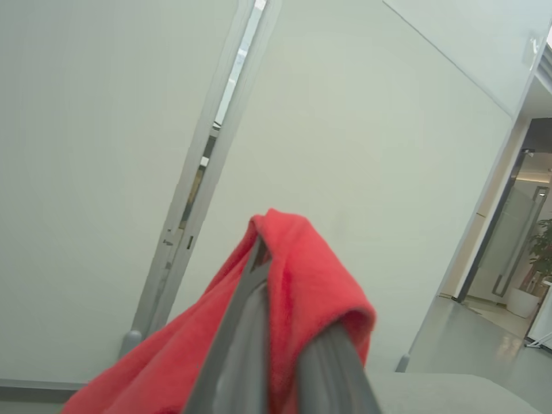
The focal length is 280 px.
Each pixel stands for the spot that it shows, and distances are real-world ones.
how far apart point column 436, row 106 and point column 127, row 259

~0.985 metres.

the depth at point column 33, row 376?

~0.613 metres.

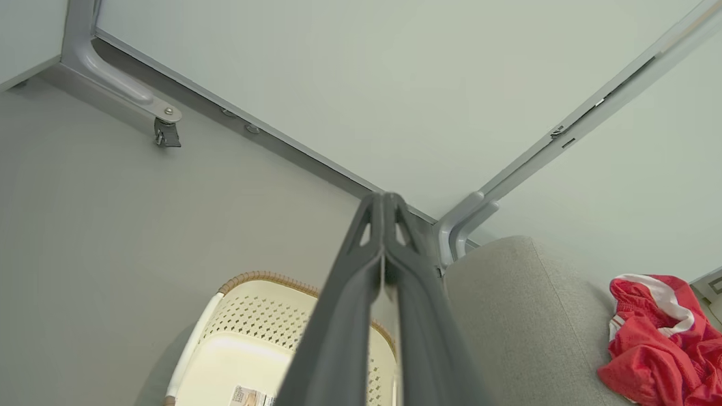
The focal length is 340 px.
how far apart point column 666, row 140 and point column 611, row 271

~0.552 metres.

the depth at point column 611, row 271?

~1.153 metres.

